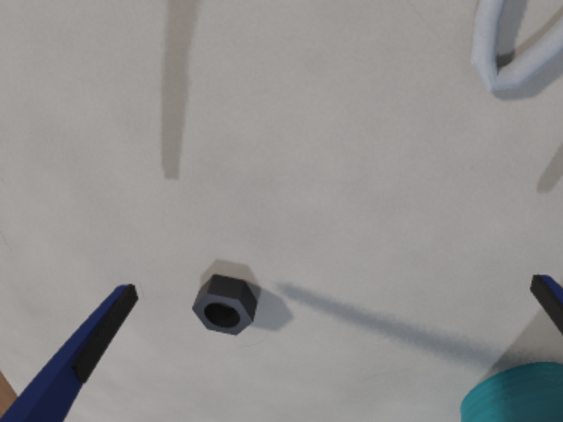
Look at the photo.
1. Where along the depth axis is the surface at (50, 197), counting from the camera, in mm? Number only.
113
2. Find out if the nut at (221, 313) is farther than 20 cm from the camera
nope
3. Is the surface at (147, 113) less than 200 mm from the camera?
yep
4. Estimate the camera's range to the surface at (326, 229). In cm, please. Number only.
10.4
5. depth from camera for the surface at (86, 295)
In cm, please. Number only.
13.5
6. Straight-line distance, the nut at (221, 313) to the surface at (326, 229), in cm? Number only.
4.5
